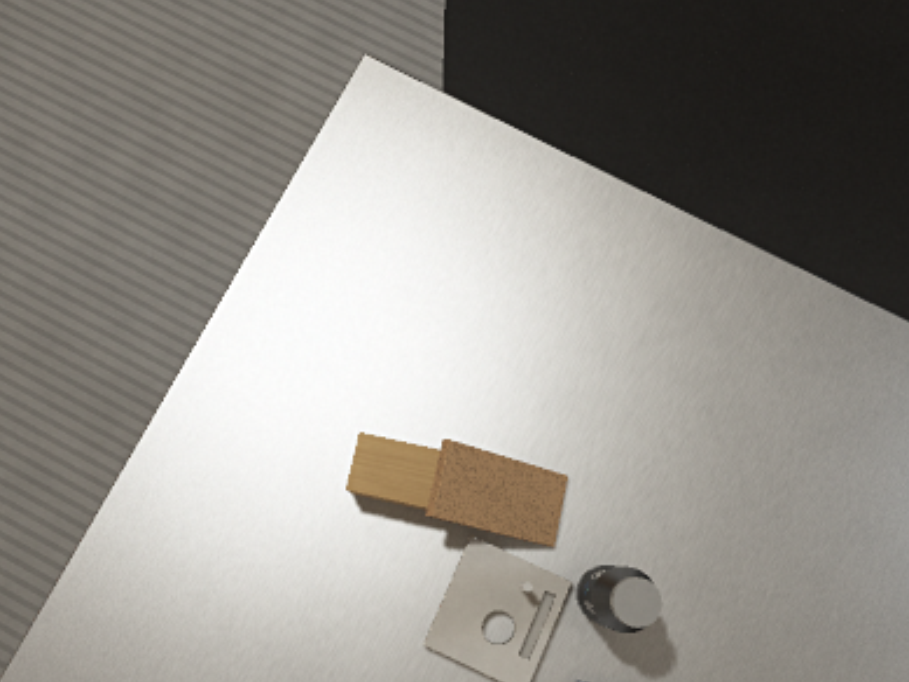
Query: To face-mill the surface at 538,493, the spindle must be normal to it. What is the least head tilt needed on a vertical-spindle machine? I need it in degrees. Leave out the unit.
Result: 38
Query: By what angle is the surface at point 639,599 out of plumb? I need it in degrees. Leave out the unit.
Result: 90
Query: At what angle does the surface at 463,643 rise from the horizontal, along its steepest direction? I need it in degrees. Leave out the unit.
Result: 0
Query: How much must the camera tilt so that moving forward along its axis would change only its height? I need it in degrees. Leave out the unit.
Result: 11
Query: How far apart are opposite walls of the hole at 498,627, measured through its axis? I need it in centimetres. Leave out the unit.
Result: 2.4
